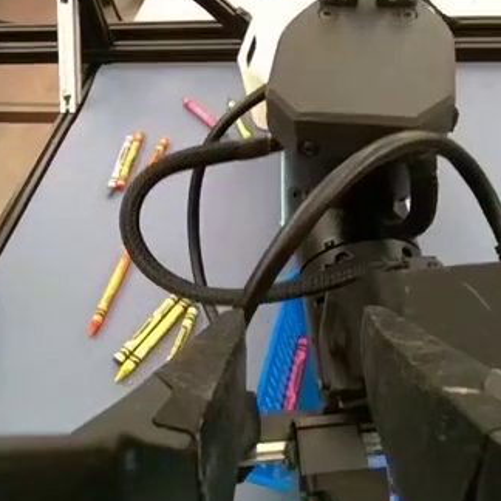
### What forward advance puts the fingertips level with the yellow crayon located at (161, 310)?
Looks like 28.3 centimeters.

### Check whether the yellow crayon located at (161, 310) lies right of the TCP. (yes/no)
No

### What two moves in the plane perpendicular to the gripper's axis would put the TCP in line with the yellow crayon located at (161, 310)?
It's 8.8 centimeters left and 13.8 centimeters down.

